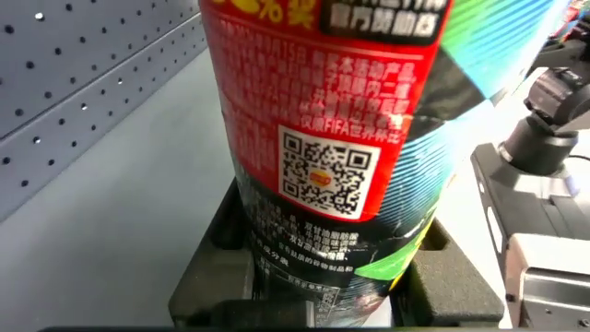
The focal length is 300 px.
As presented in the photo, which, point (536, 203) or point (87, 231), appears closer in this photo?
point (87, 231)

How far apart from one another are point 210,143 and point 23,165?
0.478 feet

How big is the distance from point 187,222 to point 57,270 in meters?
0.09

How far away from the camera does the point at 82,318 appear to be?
18.1 cm

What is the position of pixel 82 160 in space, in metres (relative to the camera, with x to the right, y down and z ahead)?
(-0.195, -0.011, 0.277)

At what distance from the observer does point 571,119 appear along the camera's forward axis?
0.38m

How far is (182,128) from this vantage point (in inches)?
12.56

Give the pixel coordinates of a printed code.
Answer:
[326, 173]

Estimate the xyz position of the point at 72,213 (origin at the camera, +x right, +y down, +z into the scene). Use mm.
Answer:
(-171, 31, 233)

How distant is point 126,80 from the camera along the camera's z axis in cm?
32.3

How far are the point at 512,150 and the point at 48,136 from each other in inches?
22.85

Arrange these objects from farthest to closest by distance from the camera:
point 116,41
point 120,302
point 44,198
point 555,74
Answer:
point 555,74, point 116,41, point 44,198, point 120,302

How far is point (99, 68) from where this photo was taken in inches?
11.30

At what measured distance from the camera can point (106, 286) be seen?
0.20 m

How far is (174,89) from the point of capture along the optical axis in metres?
0.38

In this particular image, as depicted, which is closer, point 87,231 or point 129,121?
point 87,231

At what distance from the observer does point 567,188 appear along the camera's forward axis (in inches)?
17.22

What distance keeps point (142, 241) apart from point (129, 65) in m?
0.21
